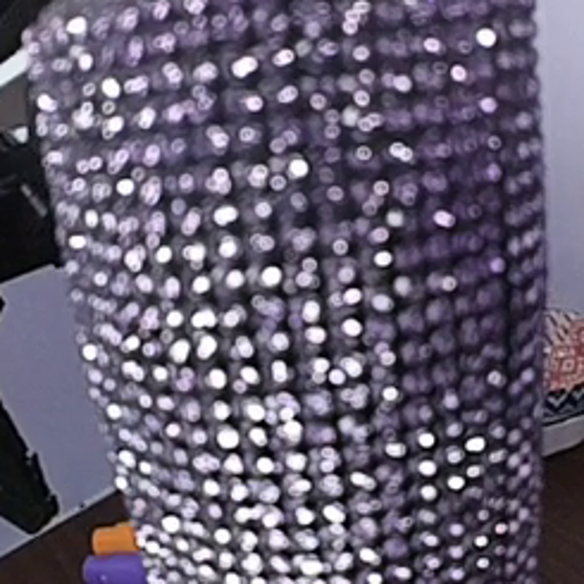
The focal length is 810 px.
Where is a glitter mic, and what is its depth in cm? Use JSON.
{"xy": [284, 51], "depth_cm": 4.7}
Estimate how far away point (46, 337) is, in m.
0.647
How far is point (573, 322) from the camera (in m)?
0.669
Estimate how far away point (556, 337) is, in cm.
66.5
